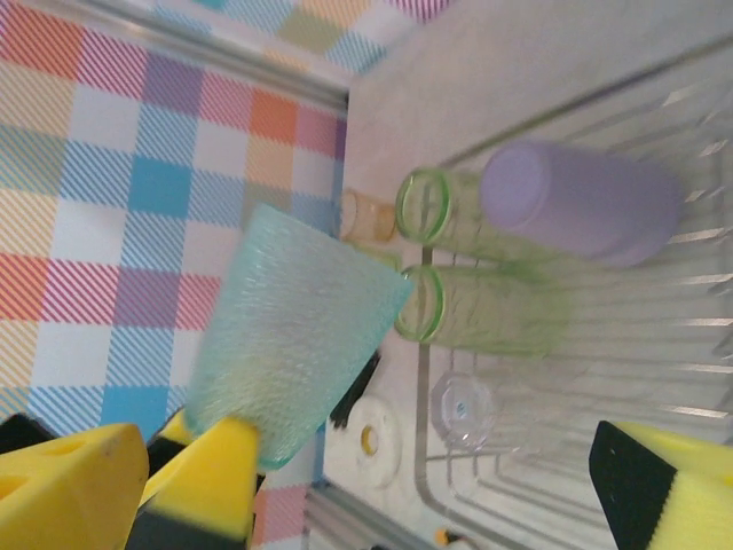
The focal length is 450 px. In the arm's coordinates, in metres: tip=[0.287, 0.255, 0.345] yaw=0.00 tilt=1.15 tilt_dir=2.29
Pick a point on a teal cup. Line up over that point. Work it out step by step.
Teal cup: pixel (292, 327)
Where the gripper would land: right of the picture
Offset right in the picture ≈ -0.081 m
Offset up in the picture ≈ 0.040 m
Picture right, in the arm's axes = (cos(yaw), sin(yaw)) = (cos(0.00), sin(0.00)) = (1.000, 0.000)
Picture up, in the arm's axes = (-sin(yaw), cos(yaw)) = (0.000, 1.000)
Move = offset right × picture right + offset up × picture up = -0.081 × (1.000, 0.000) + 0.040 × (0.000, 1.000) = (-0.081, 0.040) m
New position = tip + move = (0.287, 0.255) + (-0.081, 0.040) = (0.206, 0.295) m
Distance to move = √((-0.081)² + 0.040²) = 0.090 m
Already lined up (within 0.02 m)? 0.090 ≥ 0.02, so no
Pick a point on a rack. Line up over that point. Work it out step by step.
Rack: pixel (641, 345)
Where the gripper would land: right of the picture
Offset right in the picture ≈ -0.093 m
Offset up in the picture ≈ 0.056 m
Picture right, in the arm's axes = (cos(yaw), sin(yaw)) = (cos(0.00), sin(0.00)) = (1.000, 0.000)
Picture up, in the arm's axes = (-sin(yaw), cos(yaw)) = (0.000, 1.000)
Move = offset right × picture right + offset up × picture up = -0.093 × (1.000, 0.000) + 0.056 × (0.000, 1.000) = (-0.093, 0.056) m
New position = tip + move = (0.287, 0.255) + (-0.093, 0.056) = (0.194, 0.311) m
Distance to move = √((-0.093)² + 0.056²) = 0.109 m
Already lined up (within 0.02 m)? 0.109 ≥ 0.02, so no
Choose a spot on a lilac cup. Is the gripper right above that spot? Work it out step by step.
Lilac cup: pixel (584, 201)
Where the gripper would land: right of the picture
Offset right in the picture ≈ -0.054 m
Offset up in the picture ≈ 0.134 m
Picture right, in the arm's axes = (cos(yaw), sin(yaw)) = (cos(0.00), sin(0.00)) = (1.000, 0.000)
Picture up, in the arm's axes = (-sin(yaw), cos(yaw)) = (0.000, 1.000)
Move = offset right × picture right + offset up × picture up = -0.054 × (1.000, 0.000) + 0.134 × (0.000, 1.000) = (-0.054, 0.134) m
New position = tip + move = (0.287, 0.255) + (-0.054, 0.134) = (0.233, 0.389) m
Distance to move = √((-0.054)² + 0.134²) = 0.144 m
Lined up (within 0.02 m)? 0.144 ≥ 0.02, so no
